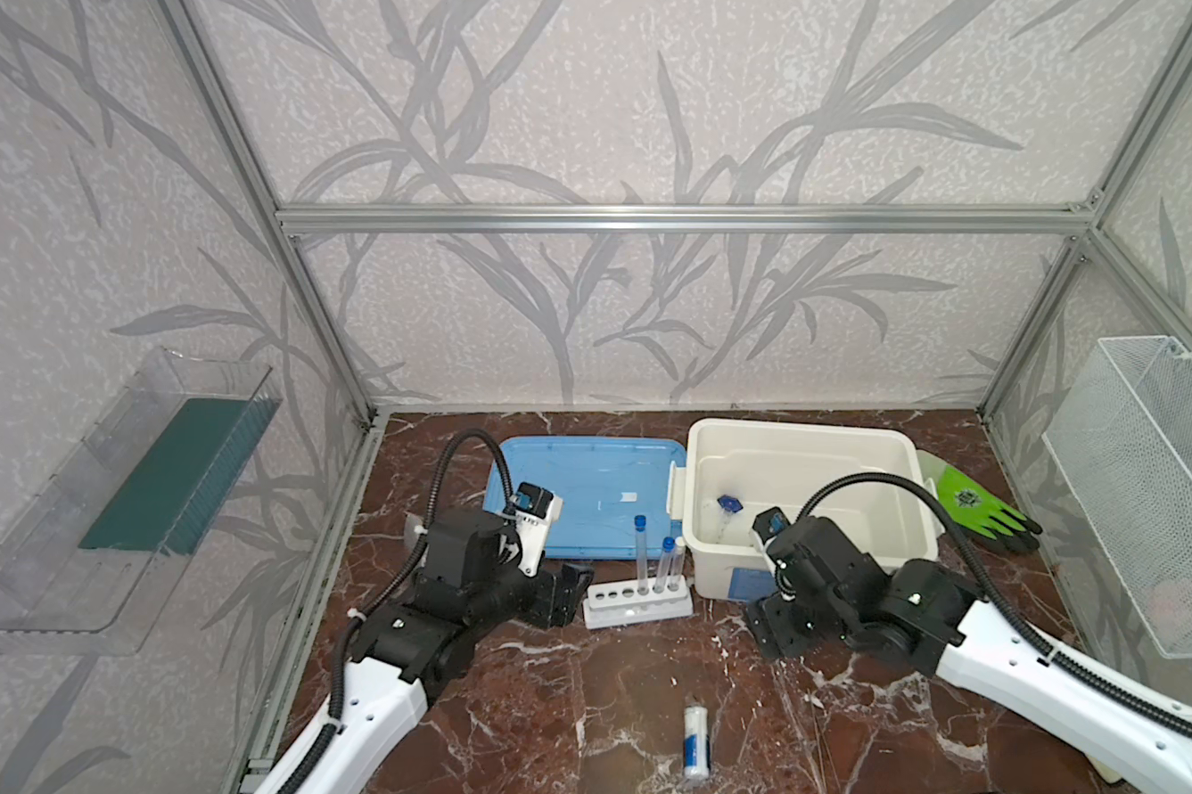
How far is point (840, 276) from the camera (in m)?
1.084
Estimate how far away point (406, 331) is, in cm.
115.8
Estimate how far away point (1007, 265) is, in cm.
106.3
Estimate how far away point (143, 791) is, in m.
0.749
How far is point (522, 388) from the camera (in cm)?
126.2
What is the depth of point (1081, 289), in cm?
104.5
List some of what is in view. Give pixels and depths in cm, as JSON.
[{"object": "green black work glove", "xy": [965, 502], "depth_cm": 109.4}, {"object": "green mat in shelf", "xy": [195, 462], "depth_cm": 67.2}]
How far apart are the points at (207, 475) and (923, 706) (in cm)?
90.6
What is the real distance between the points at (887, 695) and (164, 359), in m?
1.011
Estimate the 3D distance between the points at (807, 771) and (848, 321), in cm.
73.3
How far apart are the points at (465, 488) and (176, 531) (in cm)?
53.6
